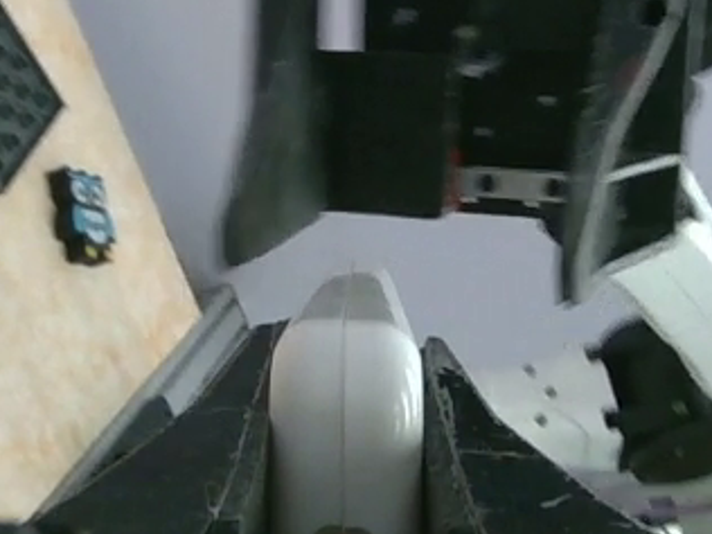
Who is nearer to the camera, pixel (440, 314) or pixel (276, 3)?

Pixel (276, 3).

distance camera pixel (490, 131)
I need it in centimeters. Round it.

Roughly 30 centimetres.

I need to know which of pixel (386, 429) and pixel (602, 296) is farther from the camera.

Pixel (602, 296).

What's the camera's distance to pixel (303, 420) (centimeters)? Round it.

Roughly 10 centimetres.

